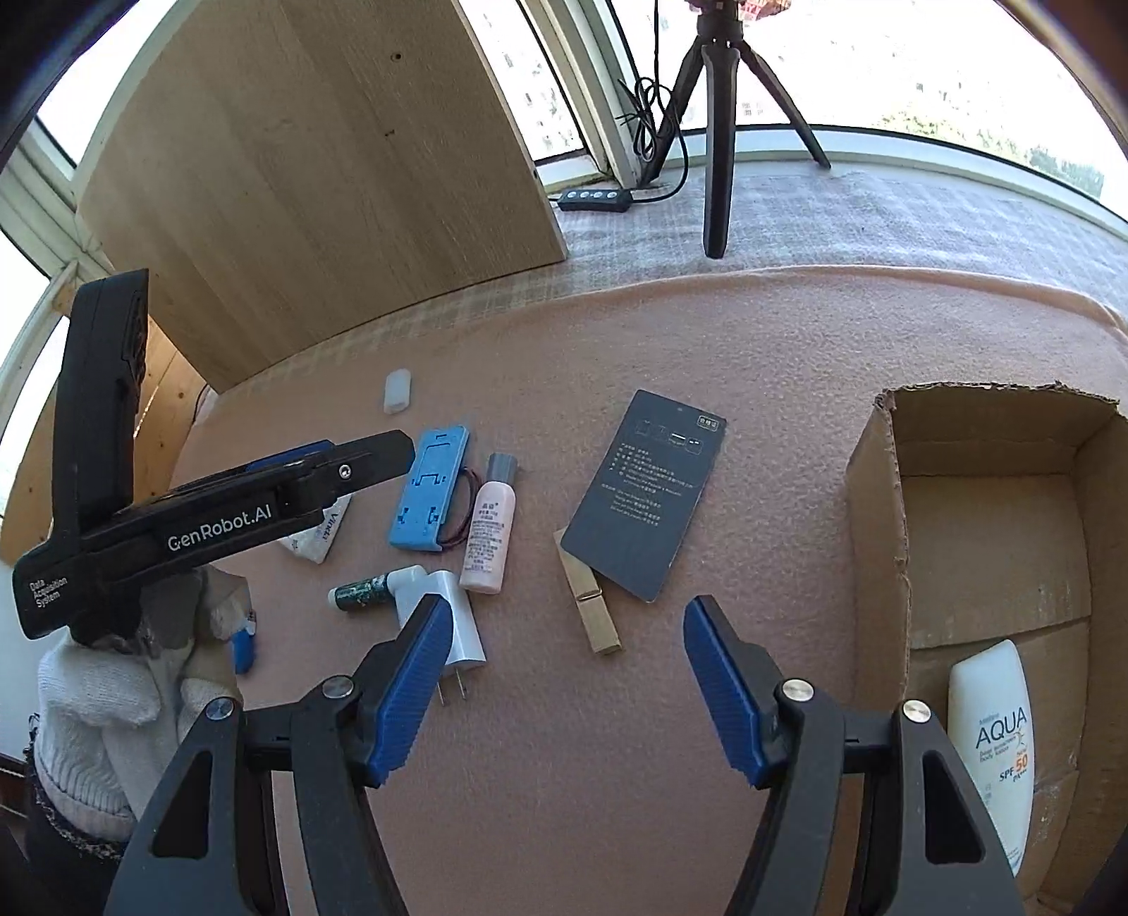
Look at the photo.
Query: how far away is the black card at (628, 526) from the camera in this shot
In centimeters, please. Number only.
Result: 19.2
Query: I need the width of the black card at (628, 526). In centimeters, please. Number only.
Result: 4.8
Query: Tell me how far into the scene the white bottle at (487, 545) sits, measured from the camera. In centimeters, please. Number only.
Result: 20.2
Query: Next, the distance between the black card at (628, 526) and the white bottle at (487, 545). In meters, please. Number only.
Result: 0.066
